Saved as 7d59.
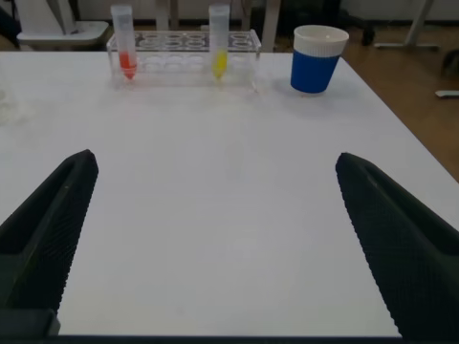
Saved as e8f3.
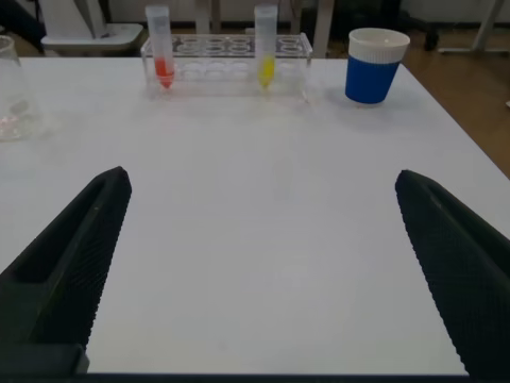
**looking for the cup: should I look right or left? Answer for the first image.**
Right

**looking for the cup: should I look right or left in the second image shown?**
Right

